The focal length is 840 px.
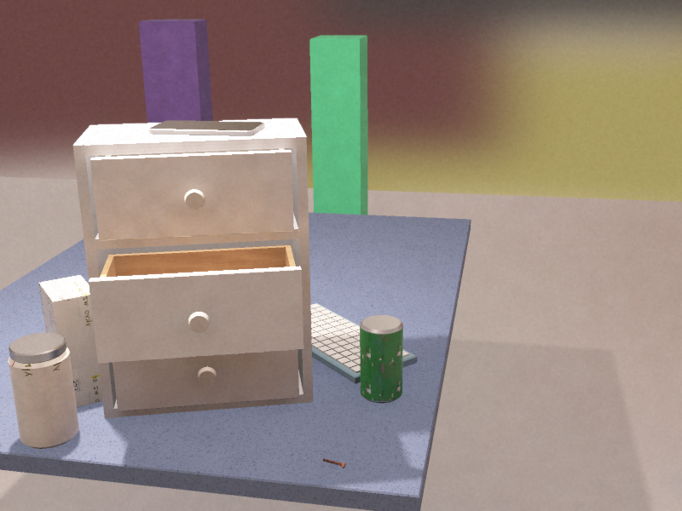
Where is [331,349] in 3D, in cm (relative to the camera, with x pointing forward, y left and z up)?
(143.4, 1.7, -16.2)

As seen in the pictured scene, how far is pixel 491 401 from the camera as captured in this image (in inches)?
115.40

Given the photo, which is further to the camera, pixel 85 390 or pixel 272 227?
pixel 85 390

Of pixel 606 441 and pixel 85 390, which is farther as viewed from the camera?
pixel 606 441

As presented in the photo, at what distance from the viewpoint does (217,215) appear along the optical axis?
116.1cm

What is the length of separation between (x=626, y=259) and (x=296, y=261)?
3.445 meters

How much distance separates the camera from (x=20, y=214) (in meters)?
5.329

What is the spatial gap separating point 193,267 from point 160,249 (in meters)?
0.132

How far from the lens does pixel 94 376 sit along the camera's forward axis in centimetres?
128.0

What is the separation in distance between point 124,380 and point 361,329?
0.356 m

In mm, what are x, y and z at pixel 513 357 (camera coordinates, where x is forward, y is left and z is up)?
(3265, -674, -398)

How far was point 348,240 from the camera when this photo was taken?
6.771 feet

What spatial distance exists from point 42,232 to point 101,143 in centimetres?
406.7

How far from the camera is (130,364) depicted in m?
1.214

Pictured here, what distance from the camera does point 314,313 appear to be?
1.578 meters

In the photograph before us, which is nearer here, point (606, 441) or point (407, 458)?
point (407, 458)

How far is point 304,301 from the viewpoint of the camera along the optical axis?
123.2cm
